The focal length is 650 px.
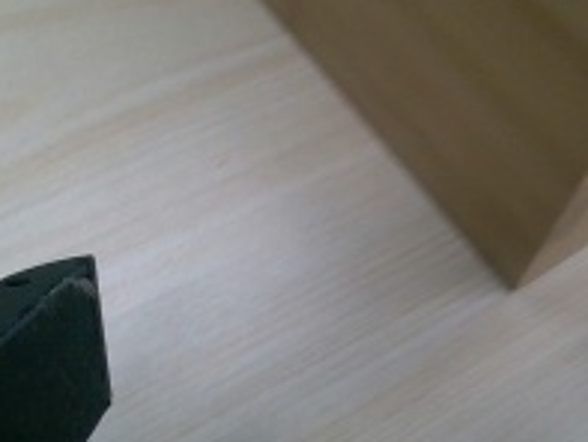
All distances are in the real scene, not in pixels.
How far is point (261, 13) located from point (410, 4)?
0.224ft

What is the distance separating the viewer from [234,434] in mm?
118

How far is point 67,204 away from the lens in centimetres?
14.5

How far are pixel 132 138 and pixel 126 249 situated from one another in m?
0.030

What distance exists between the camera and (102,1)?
182 millimetres

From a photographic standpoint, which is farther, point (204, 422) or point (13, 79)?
point (13, 79)

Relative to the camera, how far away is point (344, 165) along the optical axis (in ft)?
0.497

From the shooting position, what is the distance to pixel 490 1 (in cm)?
10.1

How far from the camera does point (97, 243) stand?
14.0 cm

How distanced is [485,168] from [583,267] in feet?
0.120

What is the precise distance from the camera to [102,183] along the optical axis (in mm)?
148

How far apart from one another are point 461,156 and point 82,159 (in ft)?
0.277

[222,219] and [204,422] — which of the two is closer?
[204,422]

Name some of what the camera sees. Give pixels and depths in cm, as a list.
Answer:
- tea box [505,82]: 10.6 cm

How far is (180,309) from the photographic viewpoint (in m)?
0.132

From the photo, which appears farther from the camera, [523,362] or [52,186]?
[52,186]

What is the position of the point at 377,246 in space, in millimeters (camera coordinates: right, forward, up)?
(18, 139, -6)

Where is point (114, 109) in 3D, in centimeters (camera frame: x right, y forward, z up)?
(-4.2, 16.1, 2.6)
